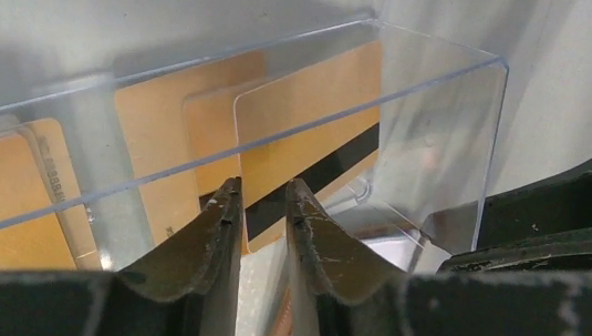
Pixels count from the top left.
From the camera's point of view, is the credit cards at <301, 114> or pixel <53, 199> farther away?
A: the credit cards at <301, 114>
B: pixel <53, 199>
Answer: A
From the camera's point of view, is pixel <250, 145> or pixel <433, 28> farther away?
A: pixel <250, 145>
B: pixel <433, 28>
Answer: B
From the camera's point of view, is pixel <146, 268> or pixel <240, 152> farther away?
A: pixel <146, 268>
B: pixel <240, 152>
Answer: B
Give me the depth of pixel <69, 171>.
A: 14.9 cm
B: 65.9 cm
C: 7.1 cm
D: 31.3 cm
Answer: A
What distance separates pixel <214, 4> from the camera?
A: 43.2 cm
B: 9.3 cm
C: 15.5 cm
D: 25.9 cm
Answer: C
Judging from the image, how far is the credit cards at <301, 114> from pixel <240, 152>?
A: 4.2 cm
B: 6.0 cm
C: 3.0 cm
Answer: C
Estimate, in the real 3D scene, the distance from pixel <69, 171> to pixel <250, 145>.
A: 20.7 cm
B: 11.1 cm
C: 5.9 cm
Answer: C
